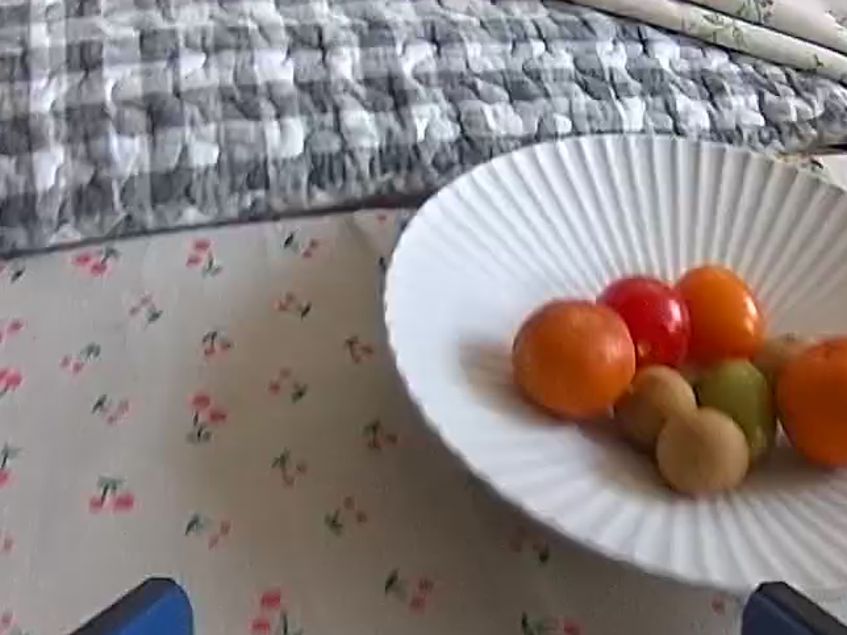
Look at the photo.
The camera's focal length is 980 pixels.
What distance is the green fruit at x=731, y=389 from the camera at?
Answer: The distance between the lens and the green fruit at x=731, y=389 is 29.7 cm.
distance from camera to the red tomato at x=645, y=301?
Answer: The red tomato at x=645, y=301 lies at roughly 31.1 cm from the camera.
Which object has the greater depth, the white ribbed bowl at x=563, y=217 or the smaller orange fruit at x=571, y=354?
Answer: Comparing the white ribbed bowl at x=563, y=217 with the smaller orange fruit at x=571, y=354, the object at greater depth is the white ribbed bowl.
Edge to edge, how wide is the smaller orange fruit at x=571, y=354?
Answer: Edge to edge, the smaller orange fruit at x=571, y=354 spans 3.7 cm.
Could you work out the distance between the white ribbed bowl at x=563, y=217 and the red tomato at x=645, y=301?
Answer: Measured point to point, the white ribbed bowl at x=563, y=217 and the red tomato at x=645, y=301 are 6.1 cm apart.
